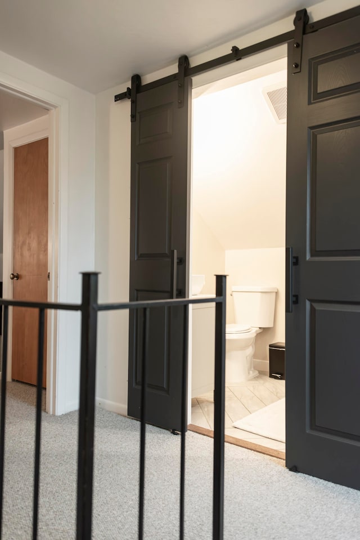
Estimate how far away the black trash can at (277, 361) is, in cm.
382.2
